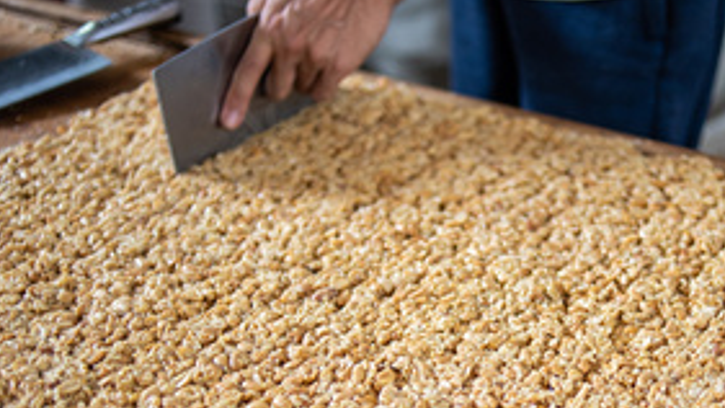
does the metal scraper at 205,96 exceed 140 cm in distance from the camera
no
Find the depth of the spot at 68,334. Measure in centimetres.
I'd estimate 90.1 cm.
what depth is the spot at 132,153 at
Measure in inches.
Its depth is about 42.3 in.
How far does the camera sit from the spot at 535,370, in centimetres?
Maybe 87.1 cm.
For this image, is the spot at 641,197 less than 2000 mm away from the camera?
yes
